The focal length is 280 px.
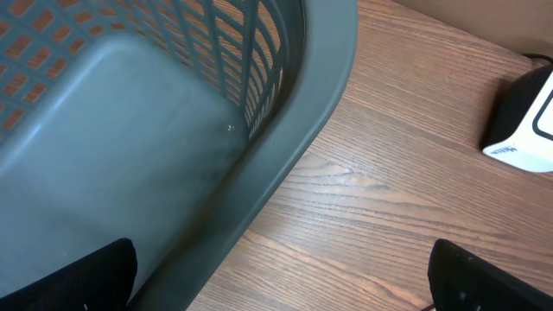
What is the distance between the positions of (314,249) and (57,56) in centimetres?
38.3

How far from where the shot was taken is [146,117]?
0.356 m

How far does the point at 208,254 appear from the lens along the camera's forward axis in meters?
0.082

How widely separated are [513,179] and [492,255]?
0.368 feet

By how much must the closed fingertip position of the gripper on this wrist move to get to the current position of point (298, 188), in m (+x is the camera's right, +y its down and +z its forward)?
(0.028, 0.010, 0.280)

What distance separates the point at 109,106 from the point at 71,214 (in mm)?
141

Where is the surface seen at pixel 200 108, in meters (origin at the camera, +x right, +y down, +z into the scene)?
(-0.101, -0.062, 0.363)

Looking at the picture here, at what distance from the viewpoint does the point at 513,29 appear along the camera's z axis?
1.258 feet

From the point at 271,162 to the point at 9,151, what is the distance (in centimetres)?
41.2

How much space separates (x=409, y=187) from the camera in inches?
15.15

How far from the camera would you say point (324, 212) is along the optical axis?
374mm

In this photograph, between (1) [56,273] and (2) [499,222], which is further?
(2) [499,222]

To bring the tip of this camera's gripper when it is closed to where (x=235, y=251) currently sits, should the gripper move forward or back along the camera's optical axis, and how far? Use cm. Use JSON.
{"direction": "forward", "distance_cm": 26.6}

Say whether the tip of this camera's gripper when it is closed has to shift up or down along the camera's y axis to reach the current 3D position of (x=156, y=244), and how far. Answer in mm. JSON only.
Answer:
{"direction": "down", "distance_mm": 76}

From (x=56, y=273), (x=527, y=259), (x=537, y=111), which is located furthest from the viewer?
(x=527, y=259)

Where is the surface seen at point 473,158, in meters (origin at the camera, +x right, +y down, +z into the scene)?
(0.278, 0.003, 0.394)

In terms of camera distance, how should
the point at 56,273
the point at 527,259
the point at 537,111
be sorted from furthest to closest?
the point at 527,259
the point at 537,111
the point at 56,273

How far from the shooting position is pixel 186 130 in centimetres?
36.0

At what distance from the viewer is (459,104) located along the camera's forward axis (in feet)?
1.313

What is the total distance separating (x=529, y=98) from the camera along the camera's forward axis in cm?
34.2

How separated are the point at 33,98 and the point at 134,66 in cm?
11.9

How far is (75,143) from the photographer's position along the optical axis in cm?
34.9

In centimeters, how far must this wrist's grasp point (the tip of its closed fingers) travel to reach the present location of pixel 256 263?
28.9

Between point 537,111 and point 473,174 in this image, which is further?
point 473,174

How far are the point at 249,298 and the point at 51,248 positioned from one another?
0.812 feet

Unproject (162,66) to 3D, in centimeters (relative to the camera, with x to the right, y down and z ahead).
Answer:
(-14.8, -11.6, 35.9)
